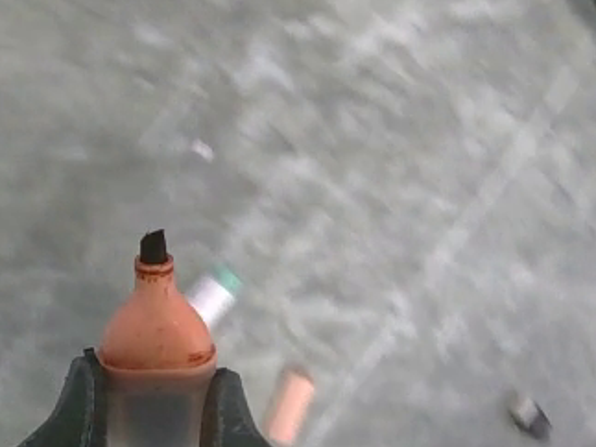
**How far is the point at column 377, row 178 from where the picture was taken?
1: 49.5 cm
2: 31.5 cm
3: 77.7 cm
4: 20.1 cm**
2

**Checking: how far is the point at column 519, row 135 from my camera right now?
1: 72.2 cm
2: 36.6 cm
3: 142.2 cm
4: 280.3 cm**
2

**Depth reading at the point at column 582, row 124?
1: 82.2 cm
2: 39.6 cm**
2

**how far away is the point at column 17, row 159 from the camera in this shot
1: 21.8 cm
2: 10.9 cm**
1

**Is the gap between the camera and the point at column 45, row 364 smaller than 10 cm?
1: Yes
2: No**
2

